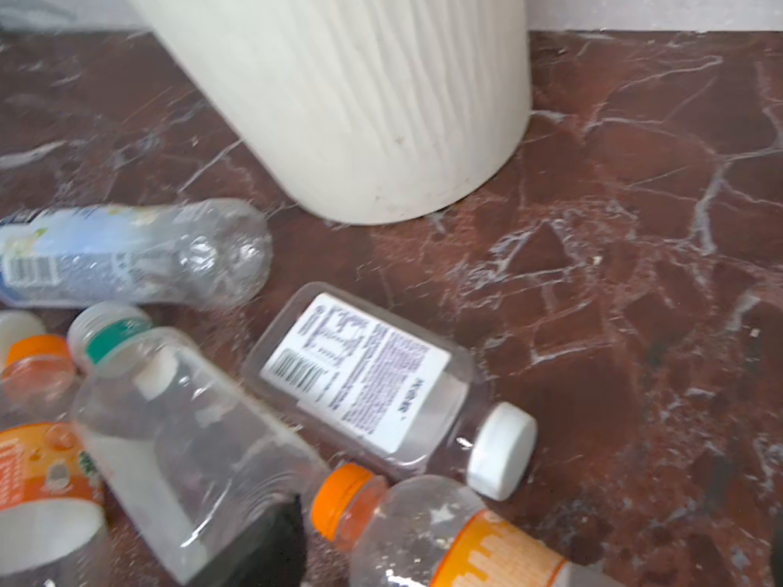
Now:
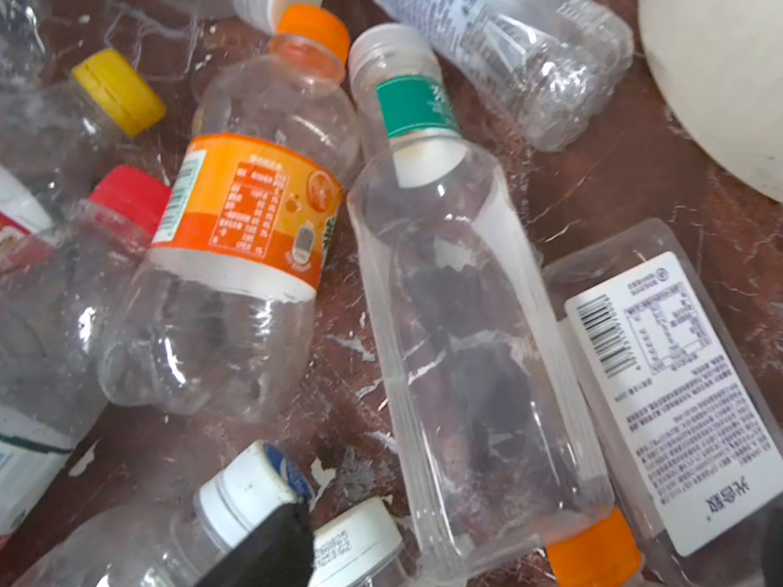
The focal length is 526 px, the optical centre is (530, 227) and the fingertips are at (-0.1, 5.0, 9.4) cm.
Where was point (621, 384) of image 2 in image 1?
[317, 389]
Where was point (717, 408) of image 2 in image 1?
[388, 354]
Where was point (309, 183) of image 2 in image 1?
[47, 436]
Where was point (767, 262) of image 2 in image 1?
[433, 253]
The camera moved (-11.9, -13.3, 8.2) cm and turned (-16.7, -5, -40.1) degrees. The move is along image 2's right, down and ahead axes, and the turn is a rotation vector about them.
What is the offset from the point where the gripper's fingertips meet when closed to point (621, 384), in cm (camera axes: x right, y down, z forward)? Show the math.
Same point in image 1: (317, 389)
Lens distortion: small
Without the rotation = (317, 389) rotated by (16.7, 5, 40.1) degrees = (366, 89)
Disparity in y = 89 - 384 = -295 px
Pixels from centre = 89 - 227 = -138 px
Depth = (focal length * move down - pixels from centre * move ahead) / disparity = (526 * (-13.3) - (-138) * 8.2) / (-295) = (-6995.8 - (-1131.6)) / (-295) = -5864.2 / (-295) = 19.9 cm
Right of the camera ~ 3.5 cm
Down from the camera ~ 5.6 cm
From the fingertips = (right, down, depth) - fingertips = (3.5, 5.6, 19.9) - (-0.1, 5.0, 9.4) = (3.6, 0.6, 10.5) cm
Between the fingers? no
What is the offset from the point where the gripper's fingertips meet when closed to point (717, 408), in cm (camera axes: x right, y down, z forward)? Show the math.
Same point in image 1: (388, 354)
Lens distortion: small
Without the rotation = (388, 354) rotated by (16.7, 5, 40.1) degrees = (437, 107)
Disparity in y = 107 - 408 = -301 px
Pixels from centre = 107 - 227 = -120 px
Depth = (focal length * move down - pixels from centre * move ahead) / disparity = (526 * (-13.3) - (-120) * 8.2) / (-301) = (-6995.8 - (-984)) / (-301) = -6011.8 / (-301) = 20.0 cm
Right of the camera ~ 7.1 cm
Down from the camera ~ 6.4 cm
From the fingertips = (right, down, depth) - fingertips = (7.1, 6.4, 20.0) - (-0.1, 5.0, 9.4) = (7.2, 1.4, 10.6) cm
Between the fingers? no
